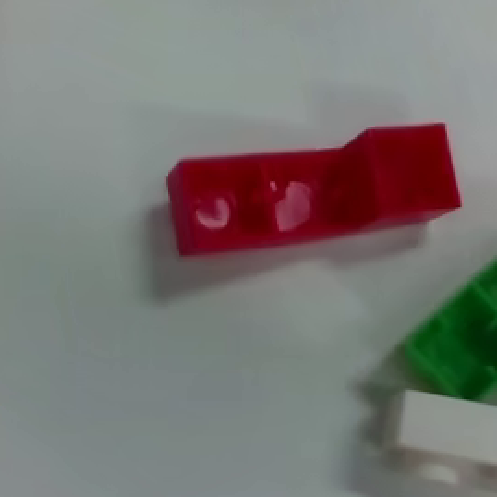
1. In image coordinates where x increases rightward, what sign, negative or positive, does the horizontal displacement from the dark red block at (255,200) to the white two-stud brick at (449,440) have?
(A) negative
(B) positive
B
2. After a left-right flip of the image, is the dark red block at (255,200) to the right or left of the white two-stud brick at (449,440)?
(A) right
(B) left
A
